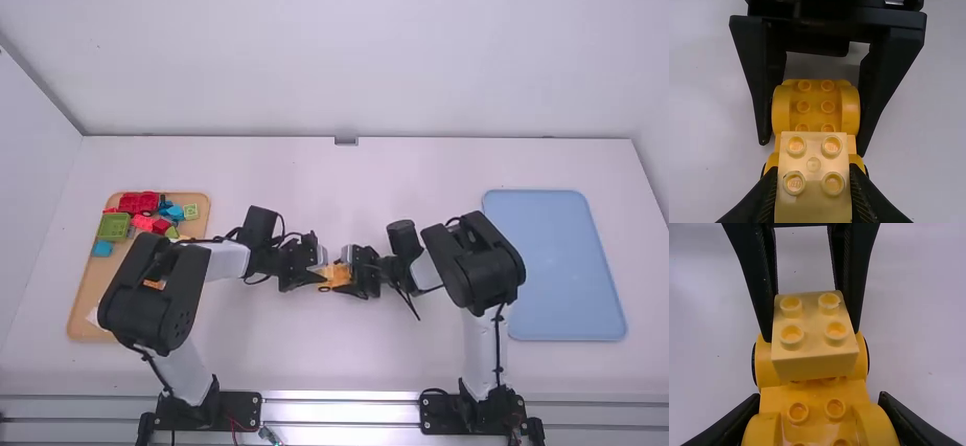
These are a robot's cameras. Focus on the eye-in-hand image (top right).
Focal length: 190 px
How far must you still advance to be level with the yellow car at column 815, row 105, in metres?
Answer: Approximately 0.047 metres.
